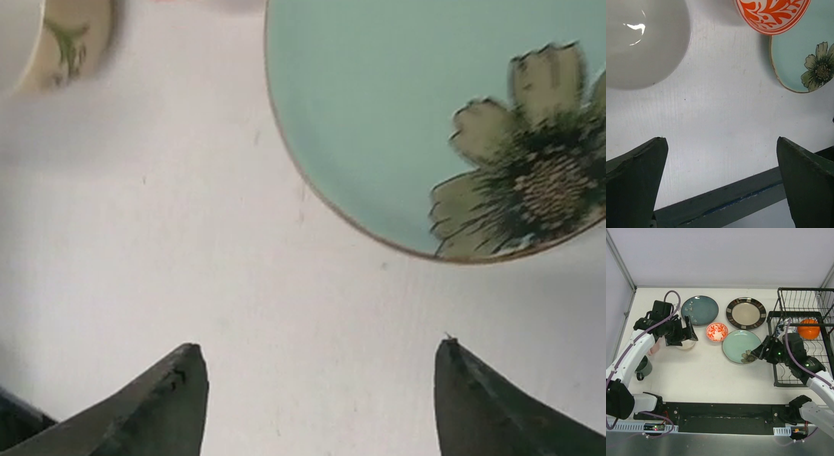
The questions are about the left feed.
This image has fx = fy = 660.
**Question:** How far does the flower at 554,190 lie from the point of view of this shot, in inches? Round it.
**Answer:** 10 in.

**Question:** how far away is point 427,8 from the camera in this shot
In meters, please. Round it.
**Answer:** 0.28 m.

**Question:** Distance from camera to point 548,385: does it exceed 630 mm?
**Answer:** No.

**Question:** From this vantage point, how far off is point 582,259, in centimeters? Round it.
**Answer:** 25 cm.

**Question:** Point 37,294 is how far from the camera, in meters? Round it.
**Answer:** 0.52 m.

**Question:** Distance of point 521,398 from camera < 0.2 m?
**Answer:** Yes.

